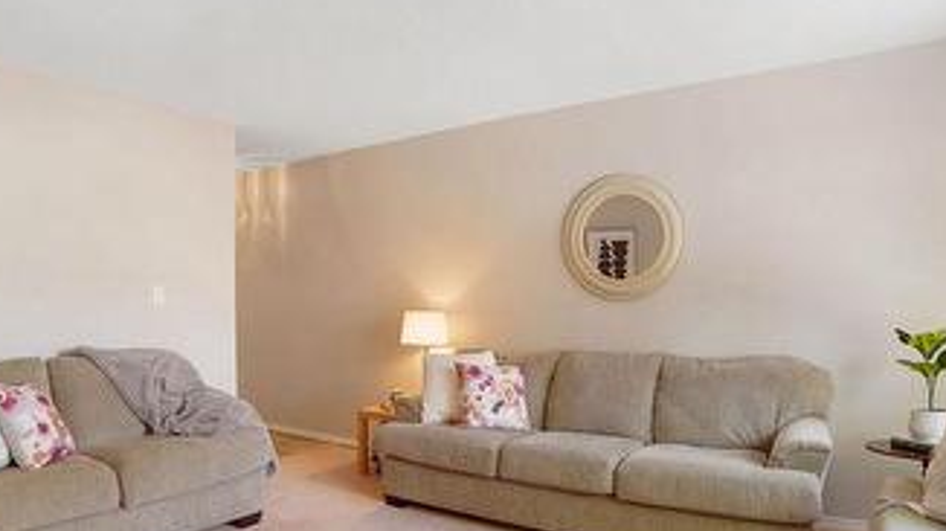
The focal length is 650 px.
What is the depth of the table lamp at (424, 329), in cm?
431.2
